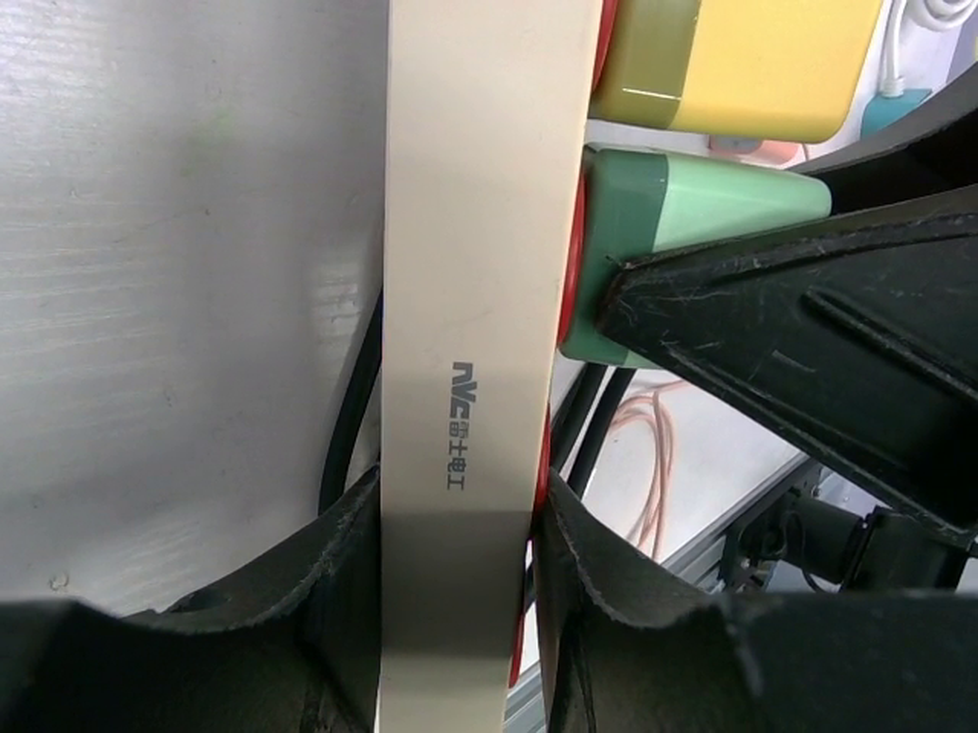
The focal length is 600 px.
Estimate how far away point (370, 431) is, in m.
0.186
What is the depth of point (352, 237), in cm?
16.4
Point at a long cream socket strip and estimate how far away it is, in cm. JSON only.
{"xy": [491, 75], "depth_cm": 8.4}
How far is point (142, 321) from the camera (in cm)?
13.2
